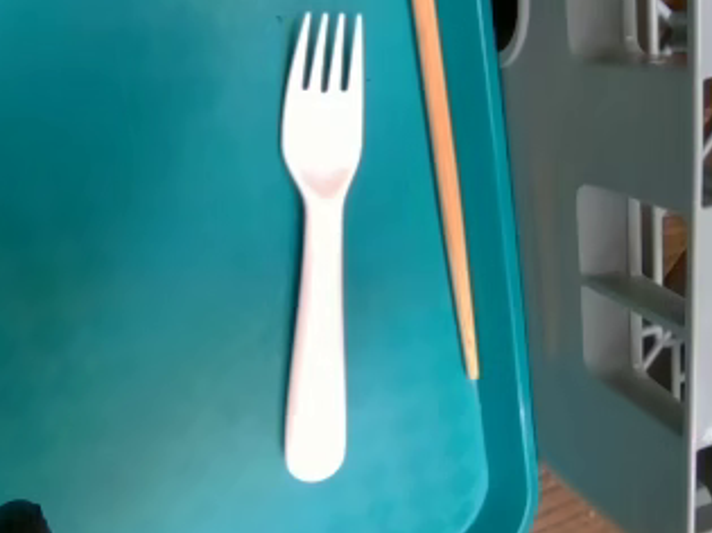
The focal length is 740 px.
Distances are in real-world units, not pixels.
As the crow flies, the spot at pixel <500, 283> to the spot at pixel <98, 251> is 13.2 centimetres.
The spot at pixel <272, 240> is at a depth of 24.2 centimetres.
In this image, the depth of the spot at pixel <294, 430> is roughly 26.0 centimetres.
